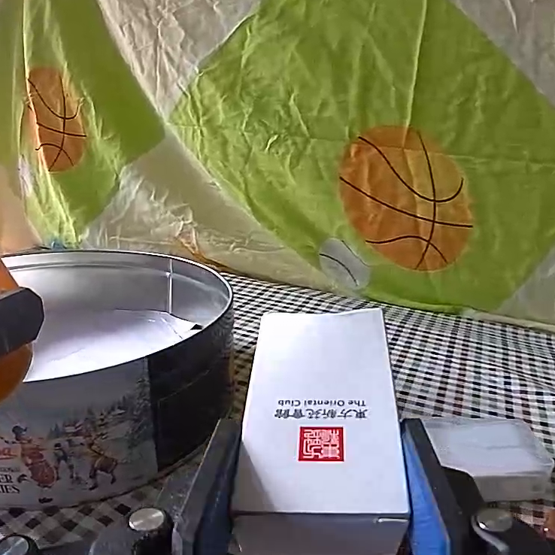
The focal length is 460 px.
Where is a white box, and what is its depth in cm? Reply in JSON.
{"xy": [323, 434], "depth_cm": 11.1}
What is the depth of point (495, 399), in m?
0.342
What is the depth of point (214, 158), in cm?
54.0
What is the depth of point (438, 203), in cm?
48.7
